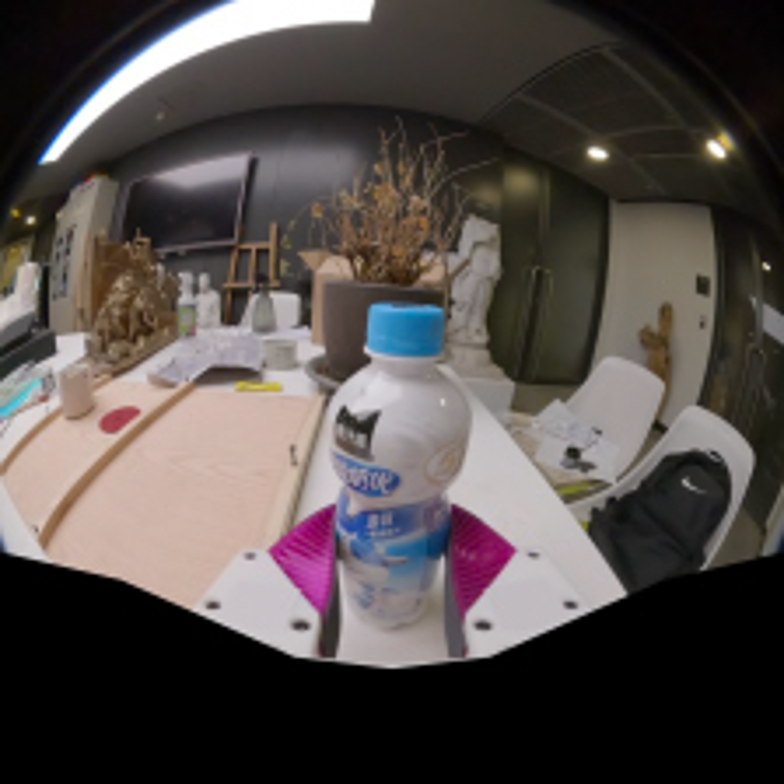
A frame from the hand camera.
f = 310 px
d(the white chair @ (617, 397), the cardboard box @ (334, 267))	1.119 m.
